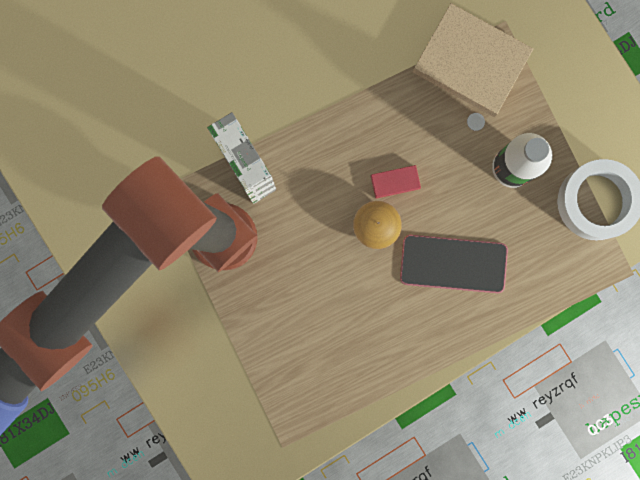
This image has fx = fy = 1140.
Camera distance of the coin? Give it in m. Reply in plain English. The camera is 1.62 m from the coin.
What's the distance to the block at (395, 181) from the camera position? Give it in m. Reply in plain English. Around 1.60 m.
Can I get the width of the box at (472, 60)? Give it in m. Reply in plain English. Probably around 0.13 m.
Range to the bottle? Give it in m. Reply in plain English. The camera is 1.47 m from the bottle.
